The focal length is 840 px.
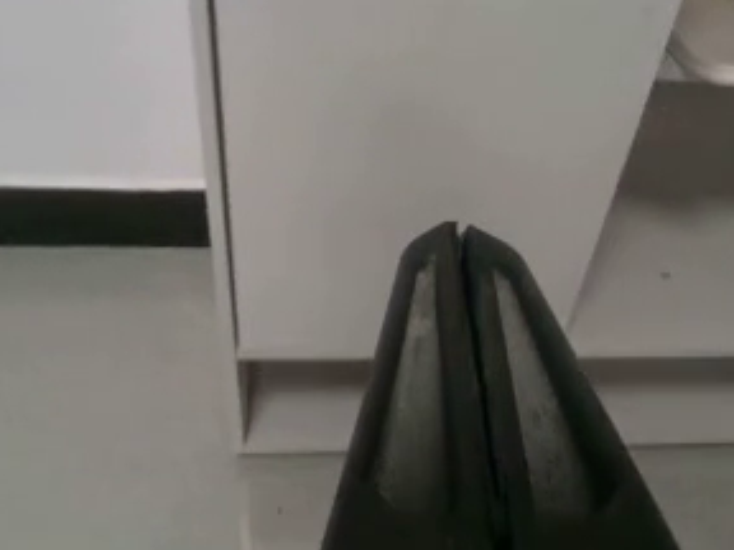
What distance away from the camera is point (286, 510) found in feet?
2.475

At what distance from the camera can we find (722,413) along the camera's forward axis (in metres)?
0.844

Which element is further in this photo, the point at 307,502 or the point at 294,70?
the point at 307,502

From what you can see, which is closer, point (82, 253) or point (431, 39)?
point (431, 39)

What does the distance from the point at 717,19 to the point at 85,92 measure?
0.583 m

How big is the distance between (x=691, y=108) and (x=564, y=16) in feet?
1.525

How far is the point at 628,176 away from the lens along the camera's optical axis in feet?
2.854

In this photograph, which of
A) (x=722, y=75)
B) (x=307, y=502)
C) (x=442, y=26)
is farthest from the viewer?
(x=307, y=502)

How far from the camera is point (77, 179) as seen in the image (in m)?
0.905

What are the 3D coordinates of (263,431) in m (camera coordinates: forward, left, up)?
(0.783, 0.097, -0.147)

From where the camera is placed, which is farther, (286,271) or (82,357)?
(82,357)

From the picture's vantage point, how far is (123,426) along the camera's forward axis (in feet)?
2.628

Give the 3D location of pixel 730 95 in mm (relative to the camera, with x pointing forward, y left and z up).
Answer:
(864, -380, 188)

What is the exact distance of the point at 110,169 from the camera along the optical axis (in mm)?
900

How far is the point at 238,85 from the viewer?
0.485 meters

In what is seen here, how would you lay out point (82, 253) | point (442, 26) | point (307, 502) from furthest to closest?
1. point (82, 253)
2. point (307, 502)
3. point (442, 26)

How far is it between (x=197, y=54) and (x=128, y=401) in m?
0.456

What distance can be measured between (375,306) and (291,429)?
8.18 inches

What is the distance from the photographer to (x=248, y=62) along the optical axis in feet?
1.557

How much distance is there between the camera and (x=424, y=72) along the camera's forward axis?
49.4cm

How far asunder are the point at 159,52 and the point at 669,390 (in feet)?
2.009

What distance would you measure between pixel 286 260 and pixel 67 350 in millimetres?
375

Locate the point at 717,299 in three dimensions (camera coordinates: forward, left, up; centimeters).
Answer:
(76.8, -32.6, -2.3)
